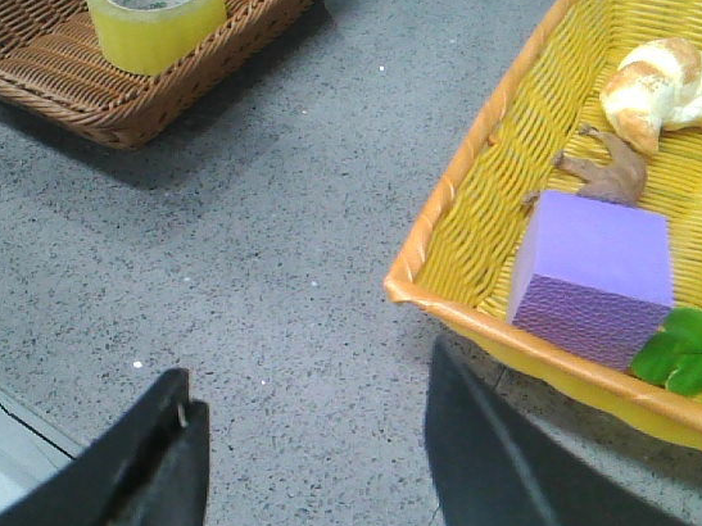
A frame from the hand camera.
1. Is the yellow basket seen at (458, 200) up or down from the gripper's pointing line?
In the gripper's frame, pointing straight at the yellow basket seen at (458, 200) requires the gripper to move down.
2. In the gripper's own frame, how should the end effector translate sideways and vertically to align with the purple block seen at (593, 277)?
The in-plane displacement from the gripper axis to the purple block seen at (593, 277) amounts to 12.9cm right and 4.8cm down.
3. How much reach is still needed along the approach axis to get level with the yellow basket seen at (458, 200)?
23.2cm.
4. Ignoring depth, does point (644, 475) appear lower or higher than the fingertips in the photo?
In the photo, point (644, 475) appears lower than the fingertips.
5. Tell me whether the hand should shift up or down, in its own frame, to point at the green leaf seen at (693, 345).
To aim directly at the green leaf seen at (693, 345), the end effector must shift, in its own frame, down.
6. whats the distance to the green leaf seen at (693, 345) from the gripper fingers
Estimated at 26.8cm.
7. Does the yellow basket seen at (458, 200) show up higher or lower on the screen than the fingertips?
In the photo, the yellow basket seen at (458, 200) appears higher than the fingertips.
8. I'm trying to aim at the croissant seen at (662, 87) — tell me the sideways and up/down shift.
23.0cm right and 1.6cm up, then it's aligned.
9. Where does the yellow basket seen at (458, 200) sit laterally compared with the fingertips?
Roughly 8.2cm right for the yellow basket seen at (458, 200).
